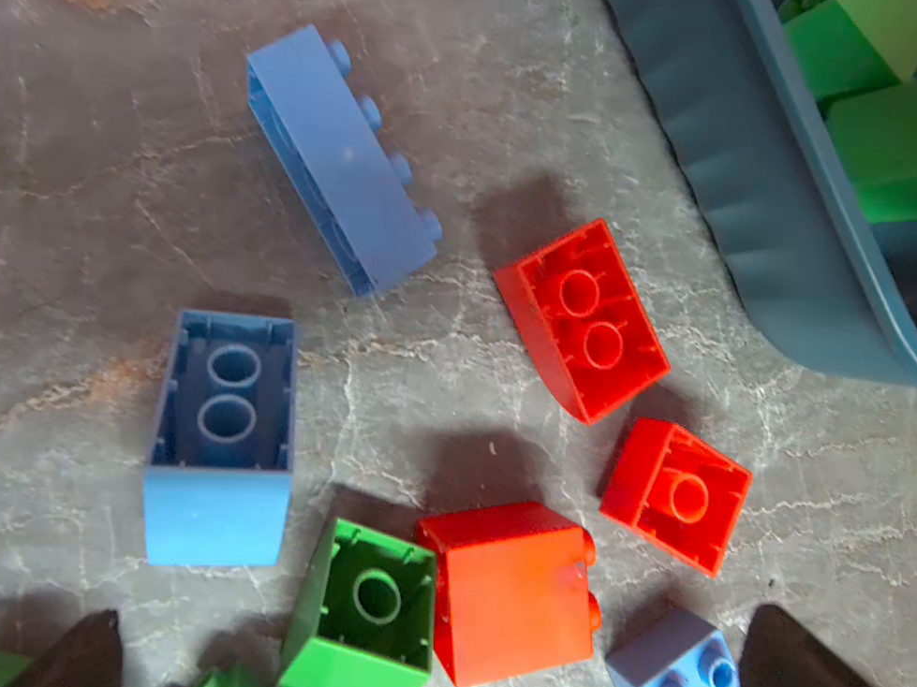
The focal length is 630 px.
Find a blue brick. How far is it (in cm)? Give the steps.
Position in the image: (378, 232)
Edge pixels: (277, 41), (406, 275)
Apparent size = √((406 - 277)² + (275 - 41)²) = 267 px
Actual size ≈ 6.4 cm
Distance from the camera = focal length × actual size / apparent size = 630 × 6.4 / 267 = 15.1 cm
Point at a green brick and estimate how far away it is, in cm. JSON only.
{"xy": [360, 626], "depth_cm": 16.0}
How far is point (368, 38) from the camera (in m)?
0.198
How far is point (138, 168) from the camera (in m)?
0.176
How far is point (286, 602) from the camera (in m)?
0.177
